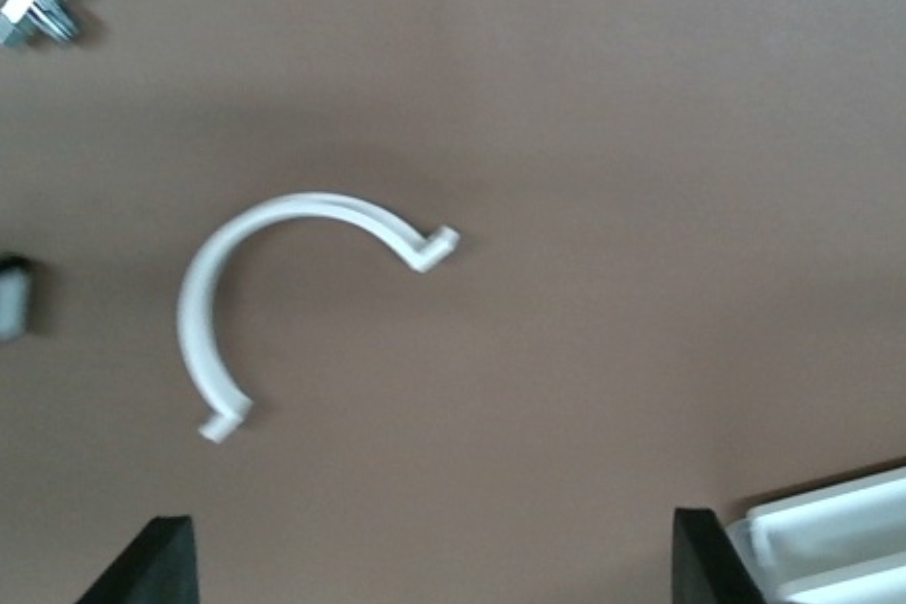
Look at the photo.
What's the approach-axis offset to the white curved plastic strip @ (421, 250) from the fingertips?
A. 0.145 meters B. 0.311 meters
B

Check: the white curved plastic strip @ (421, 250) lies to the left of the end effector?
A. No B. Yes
B

